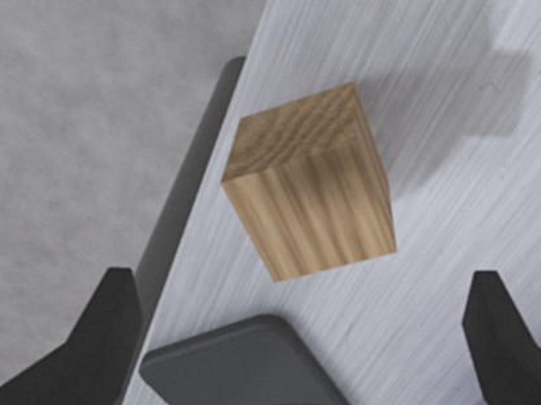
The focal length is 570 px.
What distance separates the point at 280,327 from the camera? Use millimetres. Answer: Estimated at 217 millimetres.
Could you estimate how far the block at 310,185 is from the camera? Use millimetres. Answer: About 143 millimetres from the camera.
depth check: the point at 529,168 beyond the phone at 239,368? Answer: no
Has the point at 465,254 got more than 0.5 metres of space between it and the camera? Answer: no
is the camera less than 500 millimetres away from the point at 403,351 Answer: yes
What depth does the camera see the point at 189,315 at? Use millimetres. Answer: Estimated at 227 millimetres.
